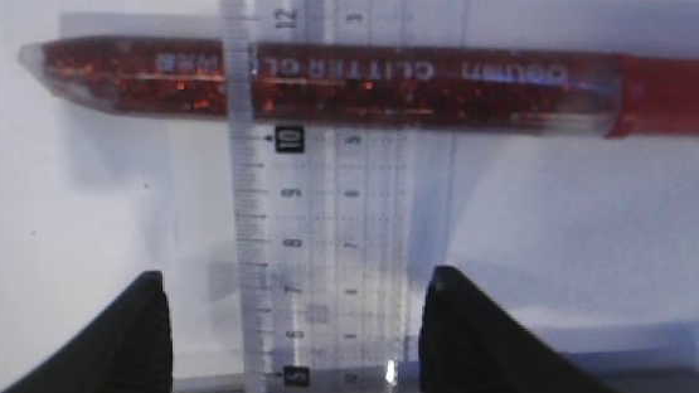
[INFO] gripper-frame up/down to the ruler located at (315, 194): Up by 18 mm.
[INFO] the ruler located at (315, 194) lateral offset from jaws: Right by 5 mm.
